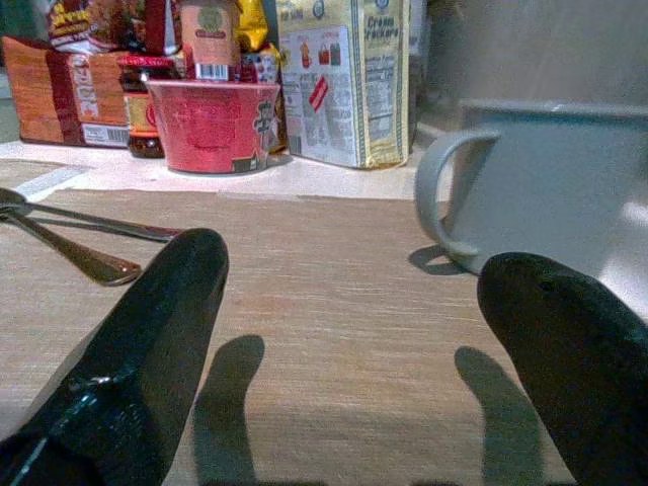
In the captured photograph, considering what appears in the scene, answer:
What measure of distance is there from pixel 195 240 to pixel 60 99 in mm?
529

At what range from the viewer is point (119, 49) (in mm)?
486

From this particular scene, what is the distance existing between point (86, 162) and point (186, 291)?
0.44m

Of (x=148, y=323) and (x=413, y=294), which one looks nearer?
(x=148, y=323)

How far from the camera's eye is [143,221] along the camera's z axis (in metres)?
0.26

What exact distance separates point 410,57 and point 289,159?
0.18 metres

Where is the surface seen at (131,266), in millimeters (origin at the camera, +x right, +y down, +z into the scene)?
(-91, 14, 192)

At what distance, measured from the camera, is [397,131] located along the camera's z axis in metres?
0.45

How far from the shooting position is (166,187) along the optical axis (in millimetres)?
348

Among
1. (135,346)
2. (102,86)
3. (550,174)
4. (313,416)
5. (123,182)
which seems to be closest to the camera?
(135,346)

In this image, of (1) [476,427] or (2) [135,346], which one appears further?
(1) [476,427]

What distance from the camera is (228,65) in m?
0.39

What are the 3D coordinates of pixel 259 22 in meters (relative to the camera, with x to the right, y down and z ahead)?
(-0.079, -0.255, 0.486)

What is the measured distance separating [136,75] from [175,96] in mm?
119

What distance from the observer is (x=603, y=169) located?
163 mm

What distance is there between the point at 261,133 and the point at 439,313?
0.29 meters

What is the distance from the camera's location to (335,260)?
0.21 meters

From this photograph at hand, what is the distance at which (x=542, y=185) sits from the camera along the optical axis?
0.554ft

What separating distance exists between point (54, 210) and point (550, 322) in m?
0.28

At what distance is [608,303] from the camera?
7.2cm

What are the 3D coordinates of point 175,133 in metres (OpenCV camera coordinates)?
(-0.139, -0.097, 0.379)

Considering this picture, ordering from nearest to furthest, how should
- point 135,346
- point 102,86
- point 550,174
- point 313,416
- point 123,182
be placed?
point 135,346 → point 313,416 → point 550,174 → point 123,182 → point 102,86
